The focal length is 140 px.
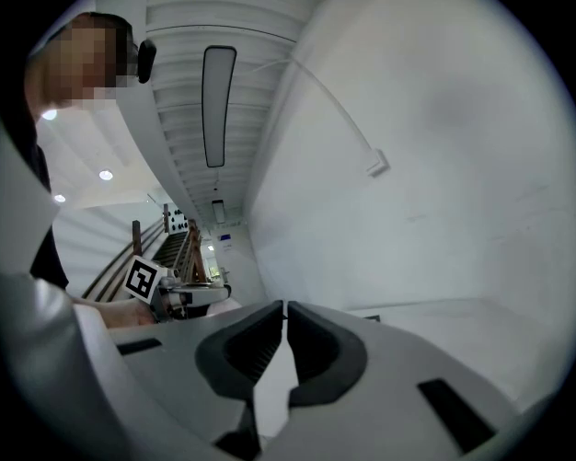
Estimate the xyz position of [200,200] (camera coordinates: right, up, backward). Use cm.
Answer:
(-179.9, 62.4, -254.0)

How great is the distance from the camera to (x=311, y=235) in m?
1.023

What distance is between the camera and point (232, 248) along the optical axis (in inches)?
112.99

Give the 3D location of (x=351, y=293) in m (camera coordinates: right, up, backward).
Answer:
(0.380, -0.383, -0.753)

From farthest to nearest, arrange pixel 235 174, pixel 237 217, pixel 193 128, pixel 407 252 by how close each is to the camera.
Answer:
1. pixel 237 217
2. pixel 235 174
3. pixel 193 128
4. pixel 407 252

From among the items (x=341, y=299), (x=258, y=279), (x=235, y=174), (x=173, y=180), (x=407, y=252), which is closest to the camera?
(x=407, y=252)

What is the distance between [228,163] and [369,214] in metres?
2.037

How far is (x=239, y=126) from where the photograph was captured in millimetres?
1345

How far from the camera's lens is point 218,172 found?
198.4cm

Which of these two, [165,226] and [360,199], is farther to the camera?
[165,226]

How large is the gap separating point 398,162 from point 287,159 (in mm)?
892

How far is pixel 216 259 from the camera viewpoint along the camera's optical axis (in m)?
2.675

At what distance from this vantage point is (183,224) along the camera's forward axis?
5.444m

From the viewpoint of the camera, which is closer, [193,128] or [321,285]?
[321,285]

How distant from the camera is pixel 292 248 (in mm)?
1354

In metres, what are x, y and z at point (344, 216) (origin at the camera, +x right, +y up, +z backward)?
(0.305, 0.075, -0.715)

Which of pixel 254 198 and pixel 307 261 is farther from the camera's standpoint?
pixel 254 198

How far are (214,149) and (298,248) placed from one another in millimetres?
1259

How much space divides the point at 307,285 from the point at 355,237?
0.730 m

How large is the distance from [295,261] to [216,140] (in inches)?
54.32

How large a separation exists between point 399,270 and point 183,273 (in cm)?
217.3

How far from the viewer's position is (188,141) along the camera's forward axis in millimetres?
1247

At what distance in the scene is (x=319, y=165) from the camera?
2.621ft
